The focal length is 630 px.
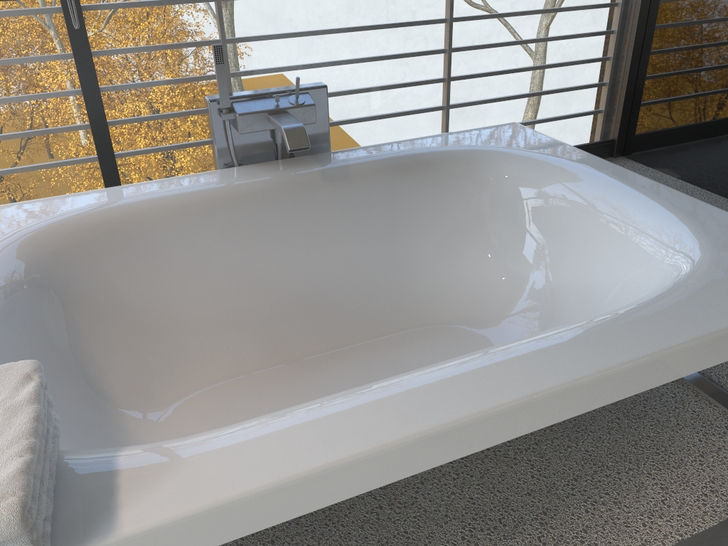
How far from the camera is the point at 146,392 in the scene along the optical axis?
1.73 m

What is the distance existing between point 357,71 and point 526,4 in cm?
140

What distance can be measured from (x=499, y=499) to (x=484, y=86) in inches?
144

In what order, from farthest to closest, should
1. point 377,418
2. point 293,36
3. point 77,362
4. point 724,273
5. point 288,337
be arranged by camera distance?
point 293,36, point 288,337, point 77,362, point 724,273, point 377,418

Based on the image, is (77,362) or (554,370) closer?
(554,370)

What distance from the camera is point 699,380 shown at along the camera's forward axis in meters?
1.80

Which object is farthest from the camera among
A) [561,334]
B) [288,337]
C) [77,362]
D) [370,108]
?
[370,108]

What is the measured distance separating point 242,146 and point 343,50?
2.30 metres

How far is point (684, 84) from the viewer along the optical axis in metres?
3.04

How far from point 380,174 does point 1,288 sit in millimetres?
1132

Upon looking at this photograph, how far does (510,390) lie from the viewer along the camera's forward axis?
3.44 feet

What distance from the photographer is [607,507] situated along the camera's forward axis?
1447 mm

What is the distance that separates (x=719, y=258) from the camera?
142 cm

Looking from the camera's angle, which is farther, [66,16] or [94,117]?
[94,117]

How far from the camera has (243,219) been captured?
1.91 metres

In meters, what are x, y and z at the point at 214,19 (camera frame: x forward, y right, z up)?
(15.30, -3.63, 6.00)

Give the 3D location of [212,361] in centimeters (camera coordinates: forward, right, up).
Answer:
(186, -45, -28)

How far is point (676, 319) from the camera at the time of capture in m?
1.22

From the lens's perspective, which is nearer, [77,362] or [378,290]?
[77,362]

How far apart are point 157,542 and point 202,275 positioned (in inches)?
43.8

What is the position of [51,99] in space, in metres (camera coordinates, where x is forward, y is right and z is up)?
(31.82, -15.77, 8.42)

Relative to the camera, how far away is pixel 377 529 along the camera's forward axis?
1.41 metres

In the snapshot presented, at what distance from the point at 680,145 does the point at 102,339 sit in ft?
9.21
